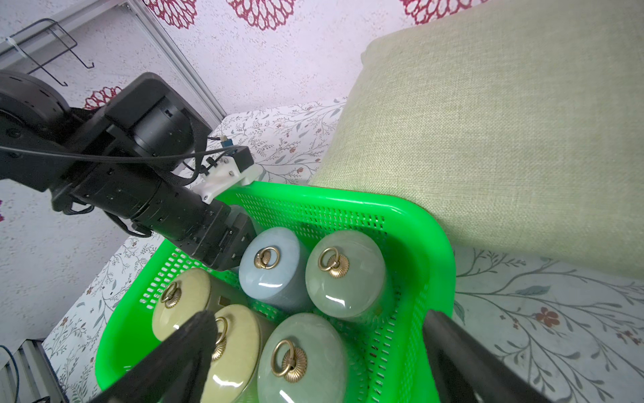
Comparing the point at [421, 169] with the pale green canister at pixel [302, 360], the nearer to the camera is the pale green canister at pixel [302, 360].
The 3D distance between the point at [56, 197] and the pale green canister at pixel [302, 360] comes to 228 mm.
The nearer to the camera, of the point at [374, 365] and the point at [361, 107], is the point at [374, 365].
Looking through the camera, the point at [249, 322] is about 222 mm away.
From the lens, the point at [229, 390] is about 194 mm away.
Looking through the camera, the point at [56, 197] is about 177 mm away.
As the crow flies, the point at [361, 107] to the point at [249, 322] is 267 mm.
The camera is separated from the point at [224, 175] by 298 mm.
